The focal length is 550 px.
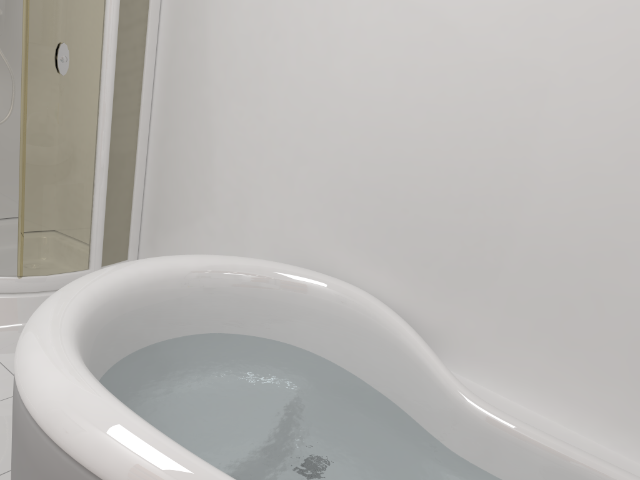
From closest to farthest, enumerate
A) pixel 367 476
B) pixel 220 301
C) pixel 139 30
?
pixel 367 476 → pixel 220 301 → pixel 139 30

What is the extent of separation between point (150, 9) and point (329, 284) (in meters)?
1.31

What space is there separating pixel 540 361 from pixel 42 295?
1785 mm

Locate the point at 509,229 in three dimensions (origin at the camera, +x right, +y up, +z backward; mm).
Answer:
(501, 27, -1468)

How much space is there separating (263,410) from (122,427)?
19.6 inches

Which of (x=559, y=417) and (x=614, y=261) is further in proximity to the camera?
(x=559, y=417)

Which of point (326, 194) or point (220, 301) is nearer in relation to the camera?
point (220, 301)

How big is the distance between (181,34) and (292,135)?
67cm

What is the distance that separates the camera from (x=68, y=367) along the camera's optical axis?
3.34ft

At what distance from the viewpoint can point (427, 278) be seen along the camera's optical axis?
1631 mm

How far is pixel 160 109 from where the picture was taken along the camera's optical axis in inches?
89.0

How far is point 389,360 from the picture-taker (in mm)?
1535

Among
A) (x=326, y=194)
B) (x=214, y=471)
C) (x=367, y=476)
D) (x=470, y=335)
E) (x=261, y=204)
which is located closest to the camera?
(x=214, y=471)

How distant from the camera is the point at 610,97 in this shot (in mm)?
1285

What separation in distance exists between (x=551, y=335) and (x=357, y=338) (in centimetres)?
53

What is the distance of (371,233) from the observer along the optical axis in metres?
1.73

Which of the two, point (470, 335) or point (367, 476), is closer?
point (367, 476)

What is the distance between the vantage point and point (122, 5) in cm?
202

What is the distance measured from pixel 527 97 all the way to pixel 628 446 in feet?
2.95

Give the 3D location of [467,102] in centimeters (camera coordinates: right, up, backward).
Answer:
(40, 37, -149)

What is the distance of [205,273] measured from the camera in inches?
64.5

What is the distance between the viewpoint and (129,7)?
2046 mm

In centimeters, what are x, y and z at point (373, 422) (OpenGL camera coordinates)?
(14, -46, -141)
